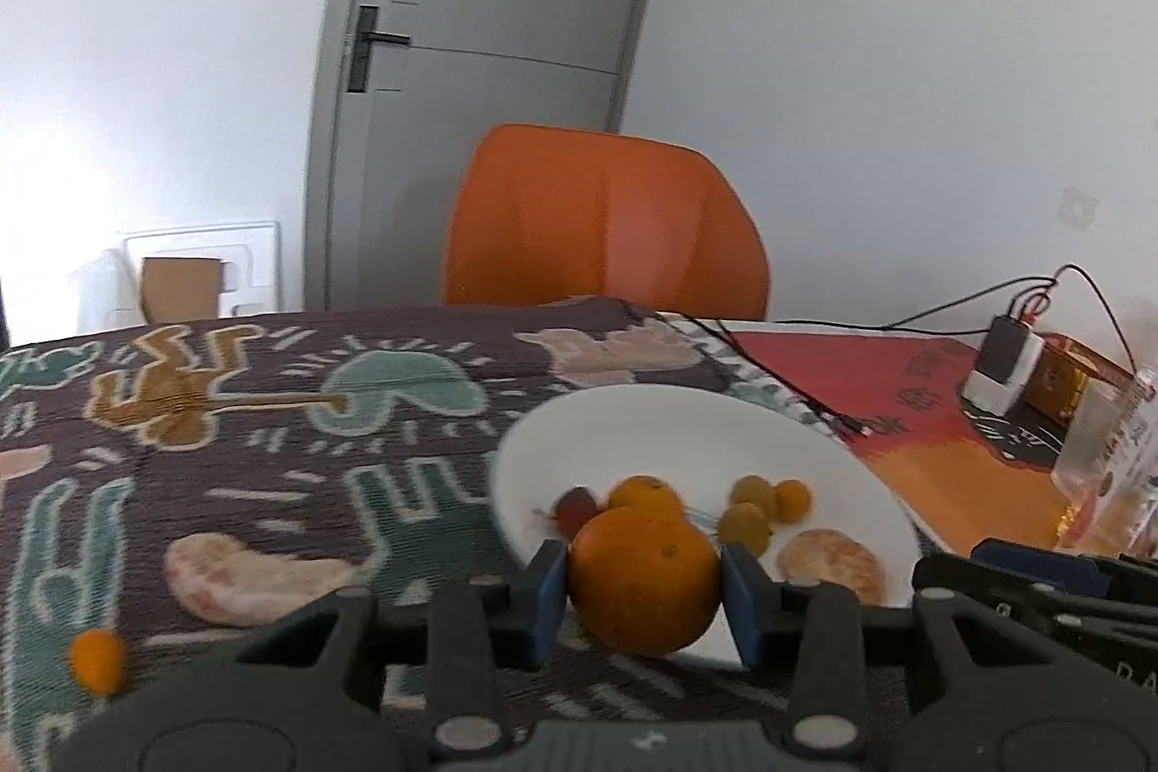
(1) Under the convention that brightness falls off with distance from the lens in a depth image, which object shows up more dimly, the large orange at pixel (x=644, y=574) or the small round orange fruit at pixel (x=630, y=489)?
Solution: the small round orange fruit
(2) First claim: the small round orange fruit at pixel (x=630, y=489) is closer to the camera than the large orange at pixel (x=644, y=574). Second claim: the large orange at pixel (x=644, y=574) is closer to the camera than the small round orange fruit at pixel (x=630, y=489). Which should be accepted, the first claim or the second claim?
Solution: the second claim
